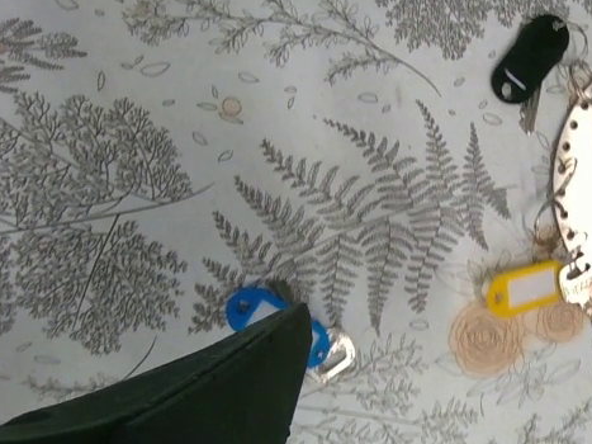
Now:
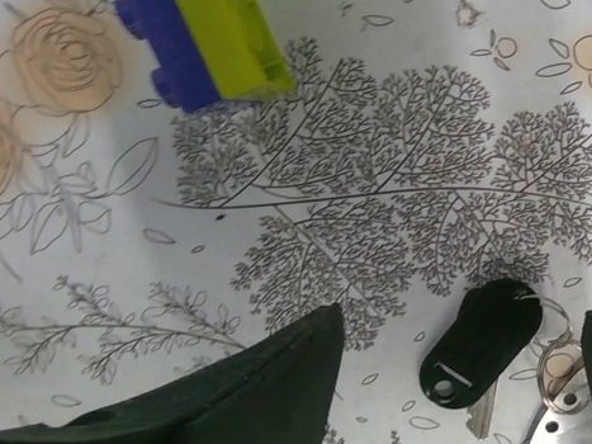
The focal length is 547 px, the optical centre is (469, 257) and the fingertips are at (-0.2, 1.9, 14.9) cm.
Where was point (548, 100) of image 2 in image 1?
out of view
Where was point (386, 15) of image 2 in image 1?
out of view
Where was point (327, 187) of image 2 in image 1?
out of view
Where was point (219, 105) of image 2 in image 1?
out of view
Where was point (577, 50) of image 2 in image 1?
out of view
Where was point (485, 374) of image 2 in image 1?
[534, 79]
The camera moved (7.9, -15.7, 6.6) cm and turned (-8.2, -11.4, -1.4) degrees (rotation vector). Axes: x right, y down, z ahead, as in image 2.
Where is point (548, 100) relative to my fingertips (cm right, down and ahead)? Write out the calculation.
Match in image 1: out of view, so can't triangulate
Estimated depth ≈ 15.6 cm
Right of the camera = (x − centre x) × depth ÷ focal length = (548 − 469) × 15.6 ÷ 547 = 2.3 cm
Down from the camera = (y − centre y) × depth ÷ focal length = (100 − 257) × 15.6 ÷ 547 = -4.5 cm
From the fingertips = (right, down, depth) − fingertips = (2.3, -4.5, 15.6) − (-0.2, 1.9, 14.9) = (2.5, -6.4, 0.7) cm
If I closed now, would that point be between the fingertips? no
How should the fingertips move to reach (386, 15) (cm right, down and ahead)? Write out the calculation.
Match in image 1: out of view, so can't triangulate
Estimated depth ≈ 14.7 cm
Right of the camera = (x − centre x) × depth ÷ focal length = (386 − 469) × 14.7 ÷ 547 = -2.2 cm
Down from the camera = (y − centre y) × depth ÷ focal length = (15 − 257) × 14.7 ÷ 547 = -6.5 cm
From the fingertips = (right, down, depth) − fingertips = (-2.2, -6.5, 14.7) − (-0.2, 1.9, 14.9) = (-2.0, -8.4, -0.2) cm
If I closed now, would that point be between the fingertips? no
